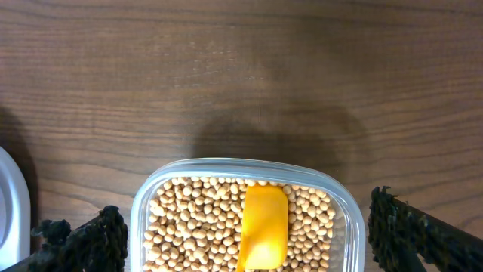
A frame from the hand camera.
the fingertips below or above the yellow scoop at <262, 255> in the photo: Above
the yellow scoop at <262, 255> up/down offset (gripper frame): 6.8 centimeters down
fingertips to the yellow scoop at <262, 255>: 8.2 centimeters
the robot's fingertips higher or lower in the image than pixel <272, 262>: Higher
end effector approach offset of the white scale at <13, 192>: 12.1 centimeters
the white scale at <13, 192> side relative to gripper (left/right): Left
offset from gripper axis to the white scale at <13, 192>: 22.3 centimeters left, then 8.0 centimeters down
